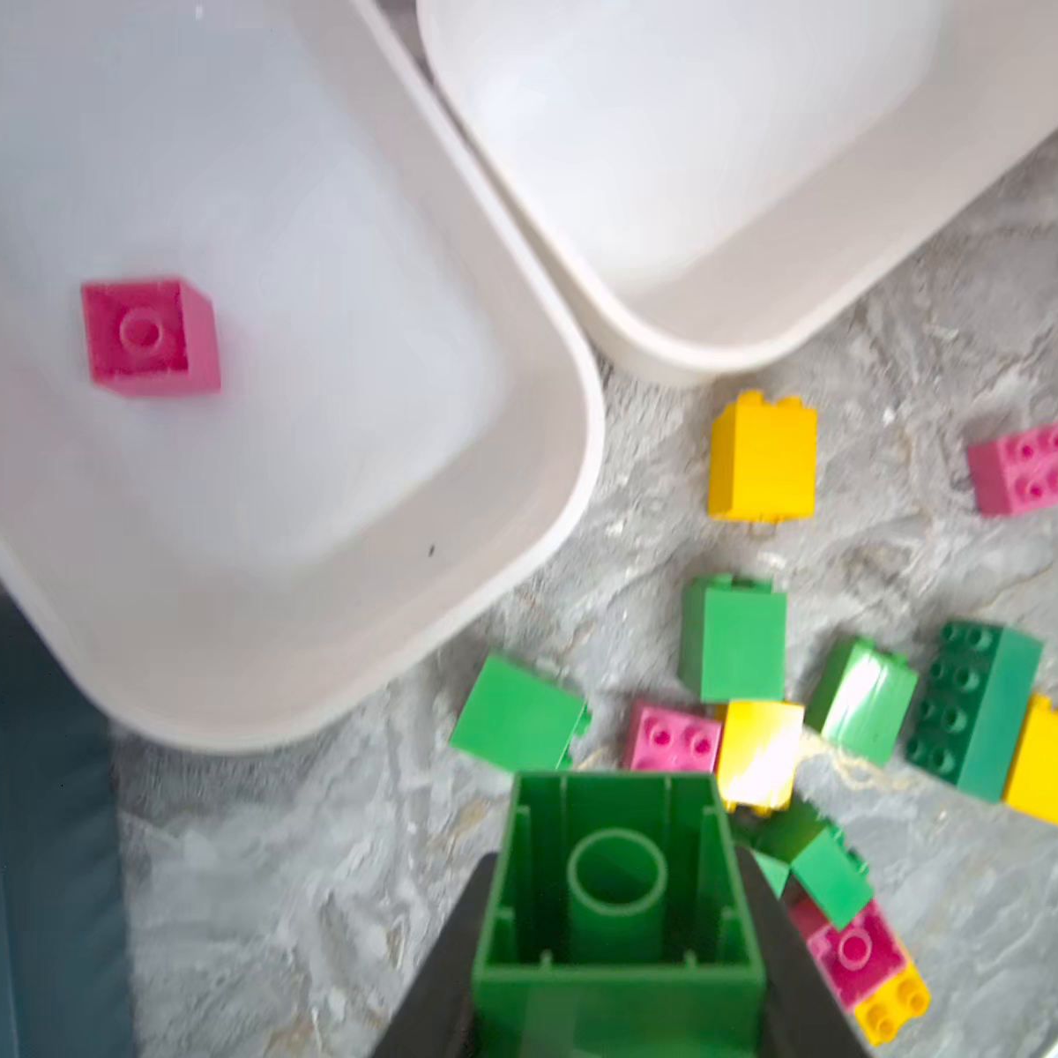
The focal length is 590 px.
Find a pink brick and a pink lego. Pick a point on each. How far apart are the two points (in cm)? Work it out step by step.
Pink brick: pixel (673, 740), depth ≈ 22.3 cm
Pink lego: pixel (150, 328), depth ≈ 20.0 cm
Gap in the image plane ≈ 22.6 cm
Depth gap = 22.3 - 20.0 = 2.3 cm
Total distance = sqrt(gap in the image plane^2 + depth gap^2) = sqrt(22.6^2 + 2.3^2) = 22.7 cm
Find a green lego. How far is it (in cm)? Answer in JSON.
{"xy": [961, 747], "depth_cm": 23.3}
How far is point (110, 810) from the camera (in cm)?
20.6
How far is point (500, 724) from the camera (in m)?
0.205
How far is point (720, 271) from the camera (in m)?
0.247
